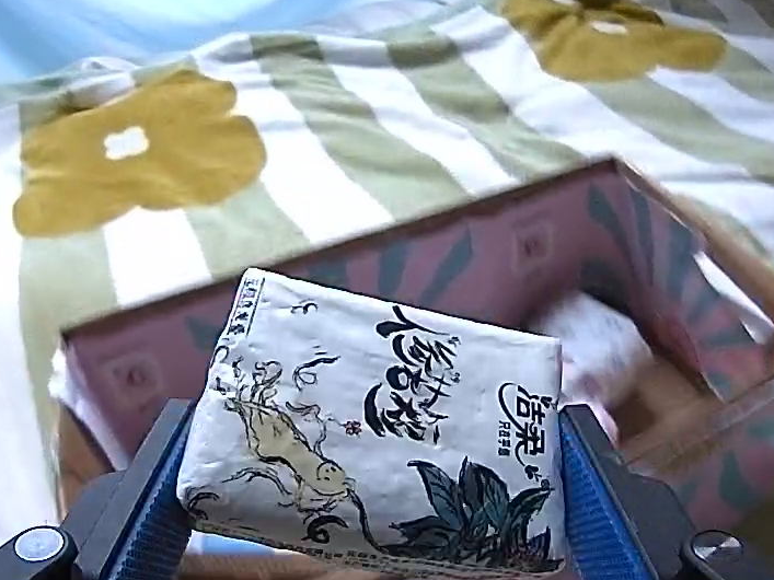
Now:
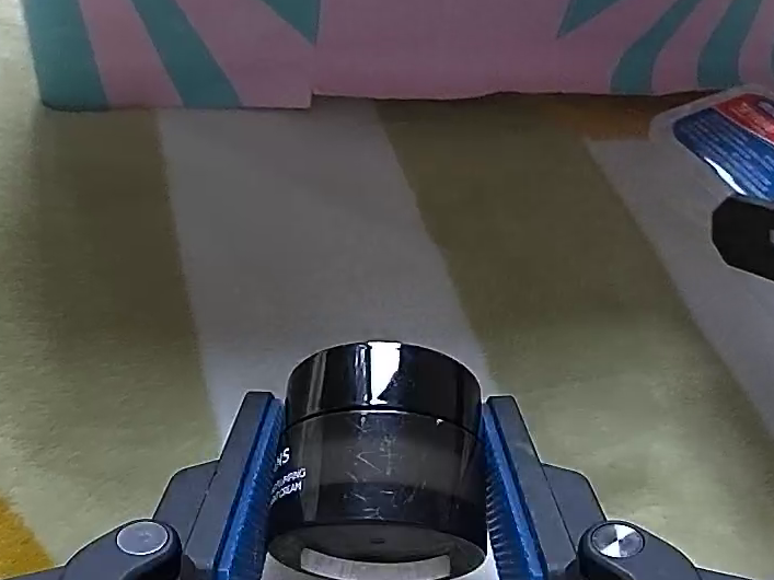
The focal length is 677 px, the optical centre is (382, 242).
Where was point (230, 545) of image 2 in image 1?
on the gripper
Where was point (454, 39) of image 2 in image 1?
out of view
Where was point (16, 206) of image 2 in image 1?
out of view
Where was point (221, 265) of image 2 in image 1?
out of view
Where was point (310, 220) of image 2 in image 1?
out of view
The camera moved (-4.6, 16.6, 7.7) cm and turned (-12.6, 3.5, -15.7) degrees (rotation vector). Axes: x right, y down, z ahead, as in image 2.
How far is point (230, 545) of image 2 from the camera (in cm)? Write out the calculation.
Same point in image 1: it moves with the camera, so can't triangulate
Depth by eye ≈ 7.9 cm
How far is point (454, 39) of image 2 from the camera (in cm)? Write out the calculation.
Same point in image 1: out of view, so can't triangulate
Depth by eye ≈ 19.4 cm
